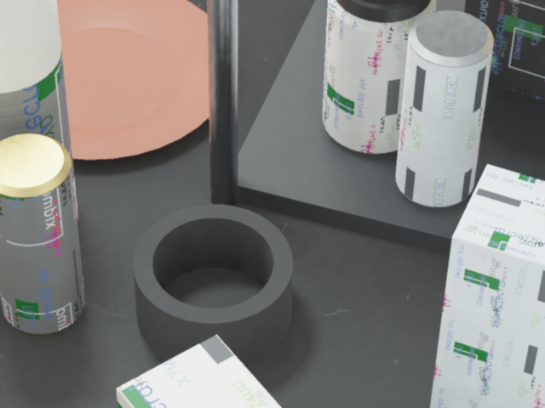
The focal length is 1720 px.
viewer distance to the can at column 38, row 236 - 1027 mm
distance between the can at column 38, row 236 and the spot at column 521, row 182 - 288 mm
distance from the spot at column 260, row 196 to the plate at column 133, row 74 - 161 mm
